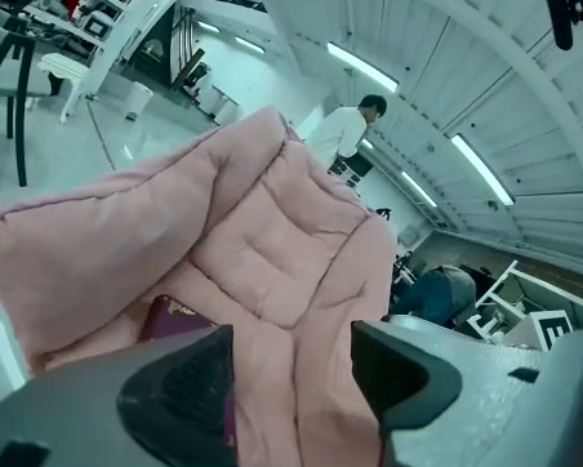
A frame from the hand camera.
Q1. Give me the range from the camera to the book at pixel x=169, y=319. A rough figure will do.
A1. 0.26 metres

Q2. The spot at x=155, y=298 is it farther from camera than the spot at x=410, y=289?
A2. no

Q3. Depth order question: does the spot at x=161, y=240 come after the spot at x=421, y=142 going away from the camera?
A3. no

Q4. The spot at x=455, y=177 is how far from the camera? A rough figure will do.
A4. 3.05 metres

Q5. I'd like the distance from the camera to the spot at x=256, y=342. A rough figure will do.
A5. 0.41 metres

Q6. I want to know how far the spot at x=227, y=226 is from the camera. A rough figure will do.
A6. 0.46 metres

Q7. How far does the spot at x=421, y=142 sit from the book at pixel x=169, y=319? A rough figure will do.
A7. 4.40 metres

